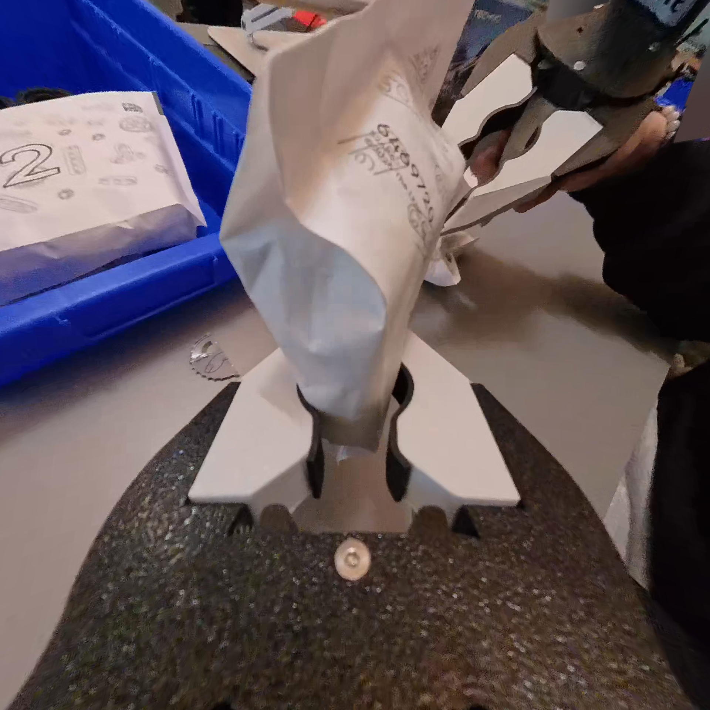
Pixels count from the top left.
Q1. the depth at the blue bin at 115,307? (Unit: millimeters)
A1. The camera is 152 millimeters from the blue bin at 115,307.

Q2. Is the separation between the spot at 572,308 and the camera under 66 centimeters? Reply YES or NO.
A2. YES.

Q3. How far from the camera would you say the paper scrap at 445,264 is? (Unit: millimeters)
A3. Estimated at 279 millimeters.

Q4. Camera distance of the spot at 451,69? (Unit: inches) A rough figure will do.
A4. The spot at 451,69 sits about 16 inches away.

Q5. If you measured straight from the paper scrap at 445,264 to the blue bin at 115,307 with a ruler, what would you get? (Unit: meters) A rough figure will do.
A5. ~0.25 meters

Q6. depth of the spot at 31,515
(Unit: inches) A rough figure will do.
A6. Looks like 5 inches.

